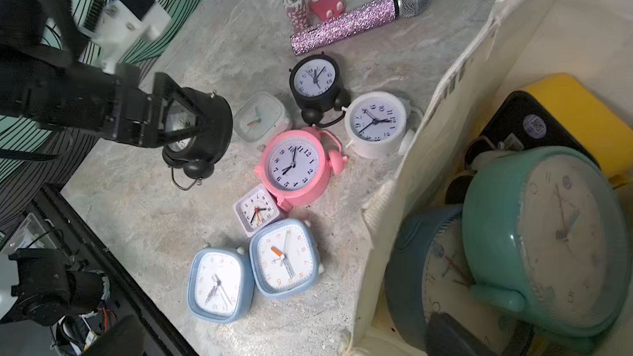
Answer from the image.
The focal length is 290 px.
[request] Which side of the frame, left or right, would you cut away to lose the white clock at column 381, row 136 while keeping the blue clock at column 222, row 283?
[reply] right
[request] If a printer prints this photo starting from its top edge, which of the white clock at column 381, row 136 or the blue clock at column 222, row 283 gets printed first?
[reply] the white clock
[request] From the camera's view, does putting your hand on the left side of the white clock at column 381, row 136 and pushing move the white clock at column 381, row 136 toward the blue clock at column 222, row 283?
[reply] no
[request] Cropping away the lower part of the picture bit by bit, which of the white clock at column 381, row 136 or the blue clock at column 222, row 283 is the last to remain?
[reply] the white clock
